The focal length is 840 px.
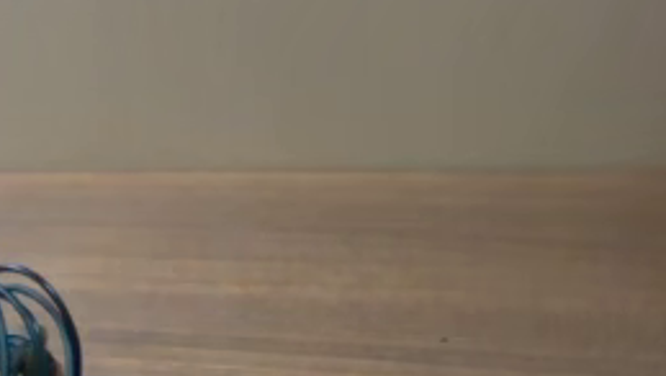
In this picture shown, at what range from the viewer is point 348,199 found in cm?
58.9

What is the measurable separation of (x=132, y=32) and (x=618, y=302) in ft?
1.242

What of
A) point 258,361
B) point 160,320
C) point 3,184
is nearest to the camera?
point 258,361

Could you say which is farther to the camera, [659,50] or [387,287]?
[659,50]

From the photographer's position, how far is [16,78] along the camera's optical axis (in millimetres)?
637

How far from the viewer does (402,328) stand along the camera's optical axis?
0.445 m

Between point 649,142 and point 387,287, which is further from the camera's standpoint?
point 649,142

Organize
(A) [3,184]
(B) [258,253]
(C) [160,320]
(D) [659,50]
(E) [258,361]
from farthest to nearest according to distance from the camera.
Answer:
1. (A) [3,184]
2. (D) [659,50]
3. (B) [258,253]
4. (C) [160,320]
5. (E) [258,361]

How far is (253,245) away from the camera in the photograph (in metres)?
0.537

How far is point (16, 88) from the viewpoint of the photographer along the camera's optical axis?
642 mm

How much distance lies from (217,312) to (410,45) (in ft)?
0.790

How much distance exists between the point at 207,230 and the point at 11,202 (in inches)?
6.73

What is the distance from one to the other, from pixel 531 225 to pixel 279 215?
165 millimetres

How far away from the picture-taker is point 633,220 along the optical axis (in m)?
0.540

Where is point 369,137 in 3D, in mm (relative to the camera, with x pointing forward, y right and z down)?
(626, 25, -37)

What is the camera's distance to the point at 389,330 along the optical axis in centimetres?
44.4

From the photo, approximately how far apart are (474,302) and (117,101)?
0.325 meters

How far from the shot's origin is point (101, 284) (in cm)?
50.1

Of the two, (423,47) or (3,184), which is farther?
(3,184)

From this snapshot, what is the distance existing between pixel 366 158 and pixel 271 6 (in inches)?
5.25

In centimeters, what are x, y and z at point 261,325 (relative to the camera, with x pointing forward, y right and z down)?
(45.3, -4.0, 7.5)

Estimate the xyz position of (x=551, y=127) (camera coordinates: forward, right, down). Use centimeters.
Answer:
(60.6, 15.2, -4.2)

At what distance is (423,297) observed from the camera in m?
0.471
